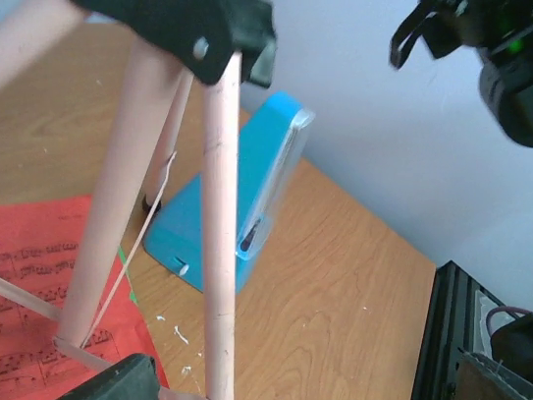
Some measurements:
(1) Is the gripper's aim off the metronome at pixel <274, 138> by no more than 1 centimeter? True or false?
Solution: false
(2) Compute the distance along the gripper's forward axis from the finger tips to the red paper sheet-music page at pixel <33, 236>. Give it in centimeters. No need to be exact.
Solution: approx. 23 centimeters
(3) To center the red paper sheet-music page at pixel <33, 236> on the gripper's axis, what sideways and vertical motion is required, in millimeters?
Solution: left by 235 millimeters; down by 66 millimeters
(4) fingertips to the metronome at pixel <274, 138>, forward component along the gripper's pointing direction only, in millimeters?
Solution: approx. 234 millimeters
